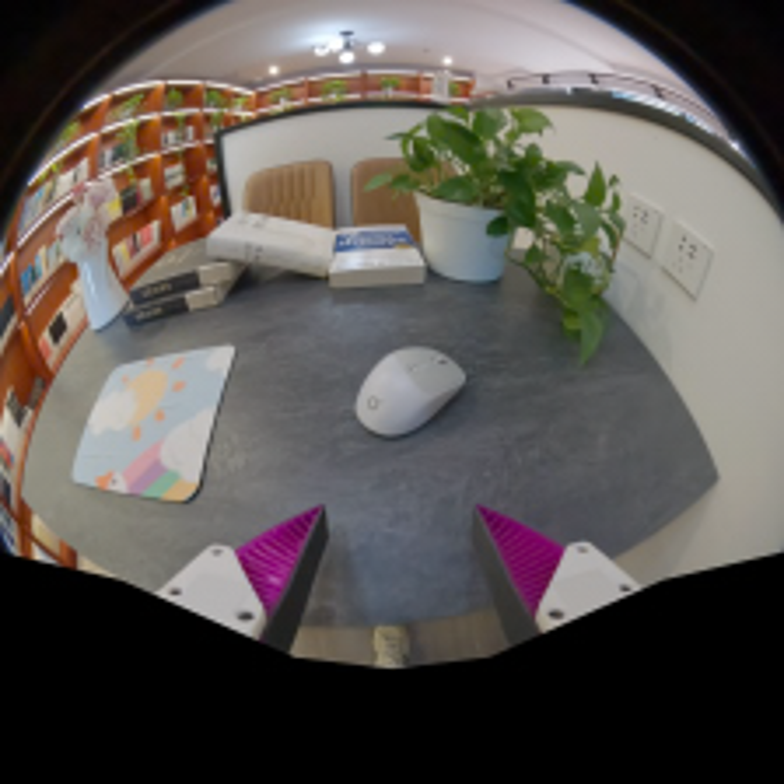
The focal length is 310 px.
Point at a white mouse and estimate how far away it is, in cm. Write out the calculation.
Location: (407, 386)
Endpoints: (378, 363), (430, 415)
Span in pixels = √((430 − 378)² + (415 − 363)²) = 74 px
True span ≈ 6.2 cm
Distance = focal length × true span / span in pixels = 310 × 6.2 / 74 = 26.0 cm
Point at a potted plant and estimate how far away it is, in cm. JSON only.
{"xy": [477, 176], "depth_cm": 27.8}
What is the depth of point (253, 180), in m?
0.974
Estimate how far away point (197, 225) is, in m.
2.333
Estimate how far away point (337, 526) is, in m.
0.205
